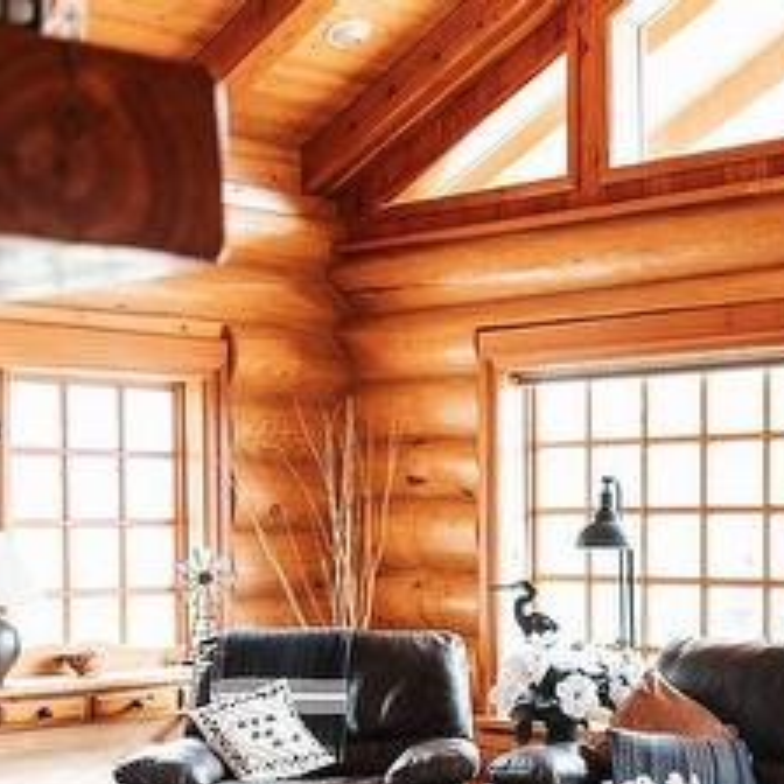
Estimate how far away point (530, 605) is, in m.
6.246
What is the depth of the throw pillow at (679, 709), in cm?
590.2
